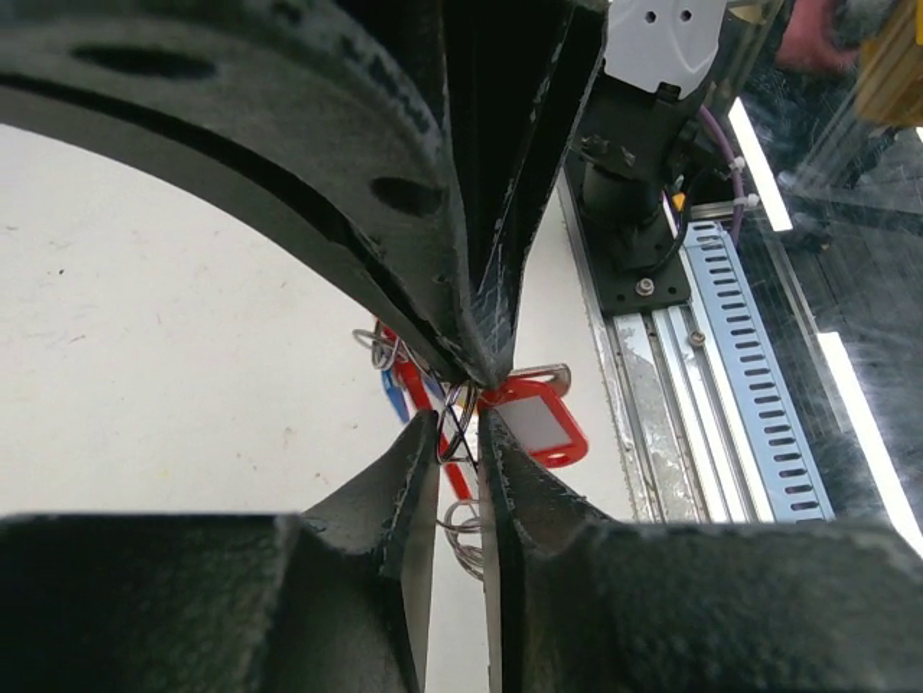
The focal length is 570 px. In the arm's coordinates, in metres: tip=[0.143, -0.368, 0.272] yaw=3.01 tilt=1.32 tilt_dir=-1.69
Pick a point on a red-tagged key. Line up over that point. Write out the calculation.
Red-tagged key: at (530, 407)
Spot straight below the gripper: (462, 420)
Offset right in the image ≈ 0.018 m
Offset up in the image ≈ 0.003 m
Image right, in the arm's axes = (cos(yaw), sin(yaw)) = (cos(3.01), sin(3.01)) = (-0.991, 0.131)
Image up, in the arm's axes = (-sin(yaw), cos(yaw)) = (-0.131, -0.991)
Move = offset right × image right + offset up × image up = 0.018 × (-0.991, 0.131) + 0.003 × (-0.131, -0.991) = (-0.018, -0.001) m
New position = tip + move = (0.143, -0.368) + (-0.018, -0.001) = (0.125, -0.369) m
Length of the move = √((-0.018)² + (-0.001)²) = 0.018 m
Lined up before the move (within 0.02 m)? 0.018 < 0.02, so yes
